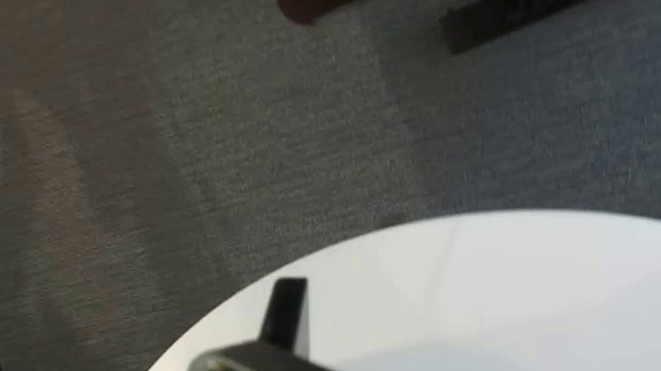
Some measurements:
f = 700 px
3D distance between the surface at [41, 4] and the surface at [244, 146] ... 2 feet
3D distance between the surface at [44, 296] and the surface at [528, 152] ... 4 feet
3D distance between the surface at [236, 15] and the surface at [585, 50] ... 2 feet
